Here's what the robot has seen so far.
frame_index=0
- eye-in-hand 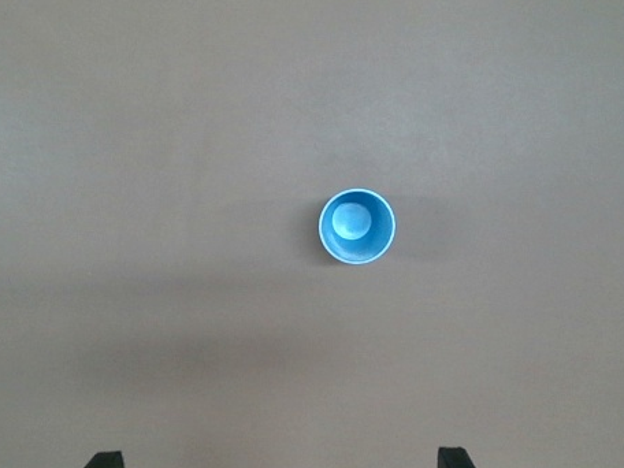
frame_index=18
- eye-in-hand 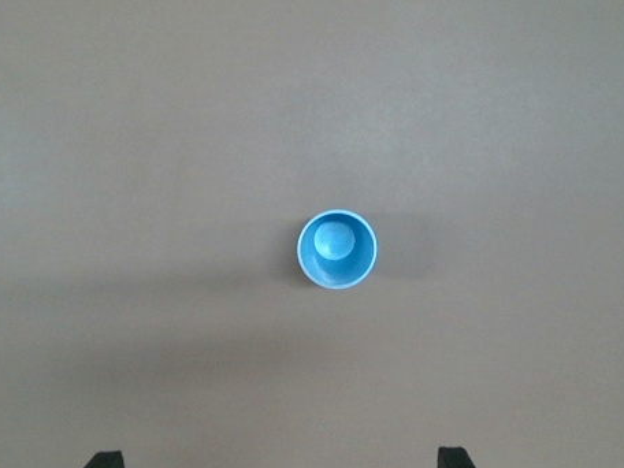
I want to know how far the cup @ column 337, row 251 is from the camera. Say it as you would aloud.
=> twenty-five inches
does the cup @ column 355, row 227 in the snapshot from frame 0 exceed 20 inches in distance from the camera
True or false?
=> true
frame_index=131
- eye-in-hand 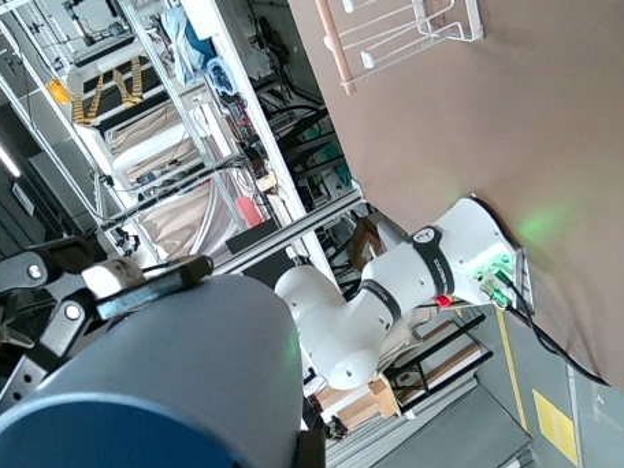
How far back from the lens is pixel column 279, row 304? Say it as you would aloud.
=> eight inches
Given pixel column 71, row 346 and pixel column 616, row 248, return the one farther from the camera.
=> pixel column 616, row 248
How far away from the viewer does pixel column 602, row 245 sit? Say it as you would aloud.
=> twenty-eight inches
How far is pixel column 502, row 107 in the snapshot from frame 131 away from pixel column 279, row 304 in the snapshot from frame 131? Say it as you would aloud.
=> twenty-six inches
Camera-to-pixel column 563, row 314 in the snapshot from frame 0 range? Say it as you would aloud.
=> twenty-six inches
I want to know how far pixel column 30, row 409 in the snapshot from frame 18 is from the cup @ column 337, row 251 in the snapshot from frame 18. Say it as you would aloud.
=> seventeen inches
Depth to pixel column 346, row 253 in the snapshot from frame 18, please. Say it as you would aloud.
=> twenty-five inches
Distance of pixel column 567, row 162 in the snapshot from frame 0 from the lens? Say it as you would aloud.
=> twenty-five inches
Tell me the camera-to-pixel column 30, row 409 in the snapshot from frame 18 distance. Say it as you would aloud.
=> twenty-six inches
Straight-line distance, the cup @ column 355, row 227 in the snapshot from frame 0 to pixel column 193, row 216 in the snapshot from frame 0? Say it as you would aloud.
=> eight inches
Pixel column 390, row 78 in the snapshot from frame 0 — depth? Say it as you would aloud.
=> twenty-five inches
